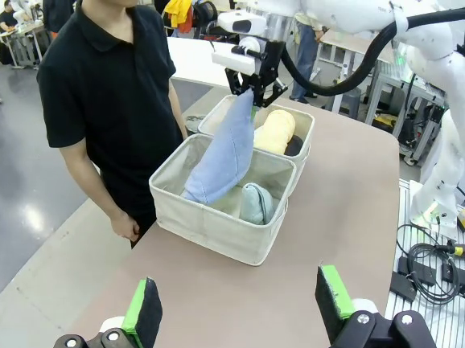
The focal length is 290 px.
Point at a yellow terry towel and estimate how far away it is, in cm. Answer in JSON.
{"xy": [273, 137], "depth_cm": 72.7}
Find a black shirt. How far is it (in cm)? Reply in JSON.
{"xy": [104, 83], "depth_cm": 60.3}
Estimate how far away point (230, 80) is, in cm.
55.4
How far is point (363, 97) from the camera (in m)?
2.78
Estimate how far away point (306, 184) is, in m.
0.80
